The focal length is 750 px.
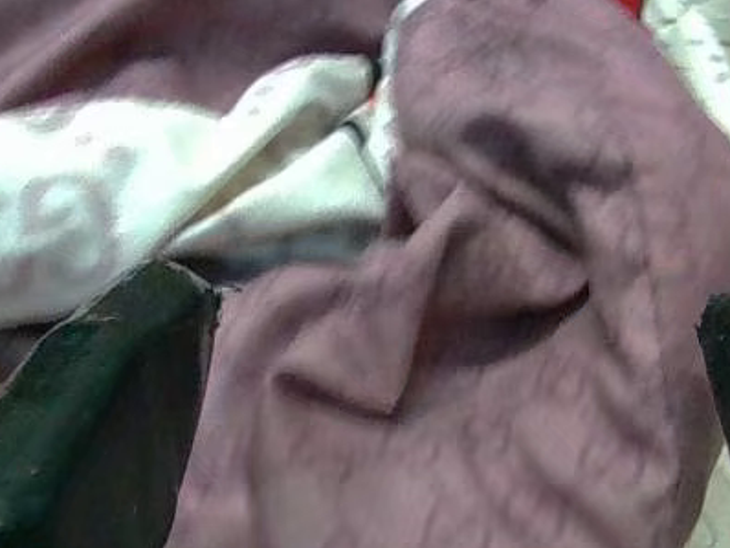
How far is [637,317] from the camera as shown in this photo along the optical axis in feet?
0.40

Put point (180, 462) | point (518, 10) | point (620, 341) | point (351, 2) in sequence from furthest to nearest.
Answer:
point (351, 2), point (518, 10), point (620, 341), point (180, 462)

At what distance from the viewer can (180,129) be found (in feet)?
0.62

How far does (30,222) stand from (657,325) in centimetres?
13.7

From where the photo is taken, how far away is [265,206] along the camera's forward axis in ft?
0.62

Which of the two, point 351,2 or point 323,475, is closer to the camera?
point 323,475

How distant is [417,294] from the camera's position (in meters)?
0.13

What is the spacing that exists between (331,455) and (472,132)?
0.216 feet

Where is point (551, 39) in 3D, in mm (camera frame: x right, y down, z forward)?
(42, -53, 168)

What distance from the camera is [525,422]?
0.408 ft

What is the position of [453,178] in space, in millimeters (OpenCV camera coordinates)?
(17, -18, 143)

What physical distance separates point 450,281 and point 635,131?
0.145 ft

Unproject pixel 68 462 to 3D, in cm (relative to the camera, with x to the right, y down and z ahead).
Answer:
(-2.4, 1.5, 6.2)

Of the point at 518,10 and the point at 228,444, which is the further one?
the point at 518,10

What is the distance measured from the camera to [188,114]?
0.19 metres

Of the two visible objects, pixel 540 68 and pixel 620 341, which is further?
pixel 540 68

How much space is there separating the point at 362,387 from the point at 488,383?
22 mm

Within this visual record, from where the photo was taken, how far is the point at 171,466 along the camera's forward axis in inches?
3.38

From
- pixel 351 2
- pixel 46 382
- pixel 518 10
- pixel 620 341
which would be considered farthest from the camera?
pixel 351 2

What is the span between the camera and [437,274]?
0.13 m

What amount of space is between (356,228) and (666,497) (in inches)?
4.10

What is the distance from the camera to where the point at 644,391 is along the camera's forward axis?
0.12 metres
